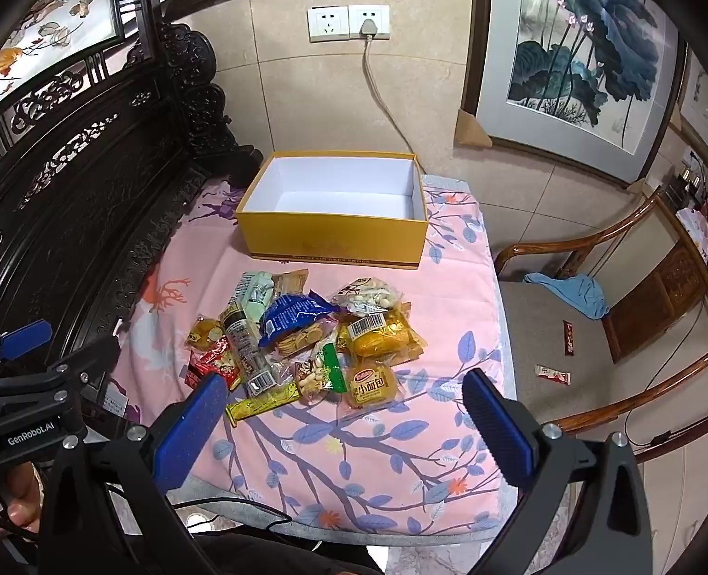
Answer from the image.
the depth at the spot at pixel (124, 307)? -> 15.5 inches.
What distance separates the spot at pixel (415, 505) from the camera? -> 11.3 inches.
Which is at a greater distance from the camera, the spot at pixel (123, 168) or the spot at pixel (335, 125)? -> The spot at pixel (335, 125).
From the camera, how far is the spot at pixel (478, 138)? -> 21.9 inches.
